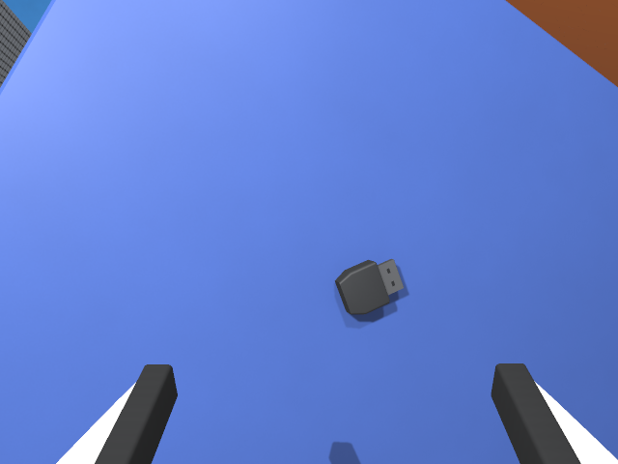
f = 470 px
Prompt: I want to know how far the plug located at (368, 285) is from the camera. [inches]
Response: 8.1 in

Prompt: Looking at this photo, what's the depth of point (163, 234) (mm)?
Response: 192 mm

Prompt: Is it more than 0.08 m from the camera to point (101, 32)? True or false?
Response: True

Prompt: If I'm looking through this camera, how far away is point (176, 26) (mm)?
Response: 190 mm

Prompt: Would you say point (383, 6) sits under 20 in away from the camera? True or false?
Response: True

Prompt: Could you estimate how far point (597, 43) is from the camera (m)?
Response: 0.731 m

